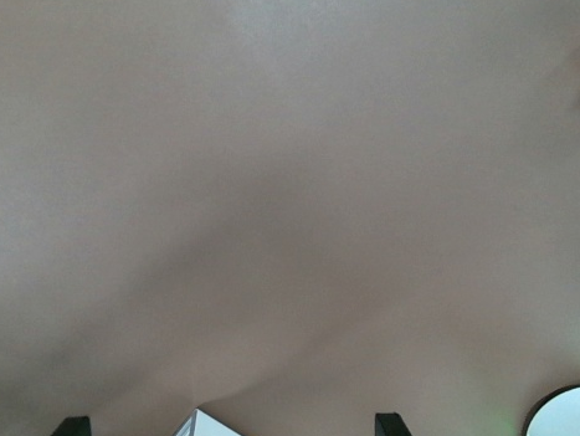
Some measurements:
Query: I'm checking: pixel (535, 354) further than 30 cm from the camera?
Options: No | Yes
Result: Yes
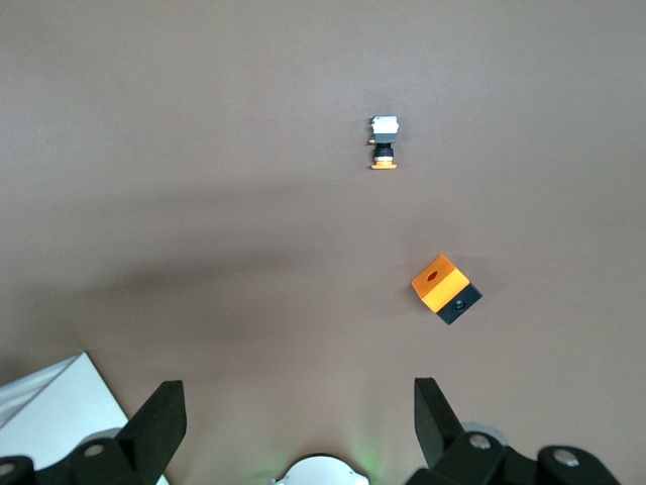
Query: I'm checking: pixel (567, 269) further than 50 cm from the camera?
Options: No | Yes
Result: Yes
